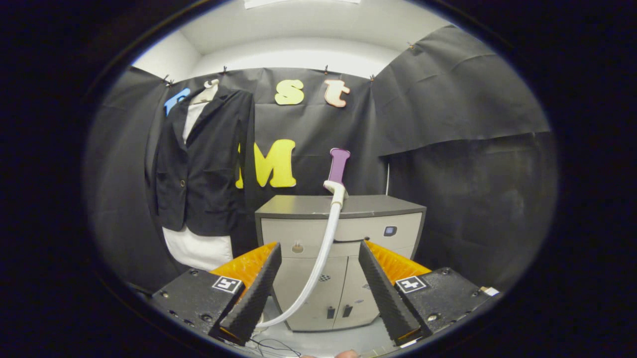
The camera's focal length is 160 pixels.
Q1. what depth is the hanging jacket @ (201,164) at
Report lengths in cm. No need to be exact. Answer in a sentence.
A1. The camera is separated from the hanging jacket @ (201,164) by 42 cm.

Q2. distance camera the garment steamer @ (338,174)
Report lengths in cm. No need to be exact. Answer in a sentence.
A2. The distance from the camera to the garment steamer @ (338,174) comes out to 101 cm.

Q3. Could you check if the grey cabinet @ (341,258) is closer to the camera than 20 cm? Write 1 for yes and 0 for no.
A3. 0

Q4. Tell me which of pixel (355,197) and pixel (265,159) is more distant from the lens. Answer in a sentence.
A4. As for pixel (355,197) and pixel (265,159), the farther away is pixel (265,159).

